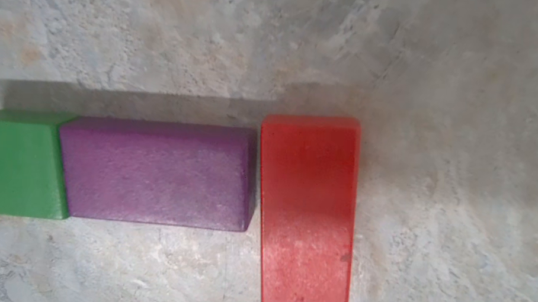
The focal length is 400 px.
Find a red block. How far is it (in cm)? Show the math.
Location: (310, 147)
Edges: (261, 213), (353, 216)
Size in pixels = sqrt((353 - 261)^2 + (216 - 213)^2) = 92 px
True size ≈ 2.9 cm
Distance = focal length * true size / size in pixels = 400 * 2.9 / 92 = 12.6 cm
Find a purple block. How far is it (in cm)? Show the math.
Location: (144, 172)
Edges: (63, 166), (254, 180)
Size in pixels = sqrt((254 - 63)^2 + (180 - 166)^2) = 192 px
True size ≈ 6.2 cm
Distance = focal length * true size / size in pixels = 400 * 6.2 / 192 = 12.9 cm
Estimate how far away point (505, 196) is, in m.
0.135
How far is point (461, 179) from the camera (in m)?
0.135
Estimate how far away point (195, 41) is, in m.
0.130
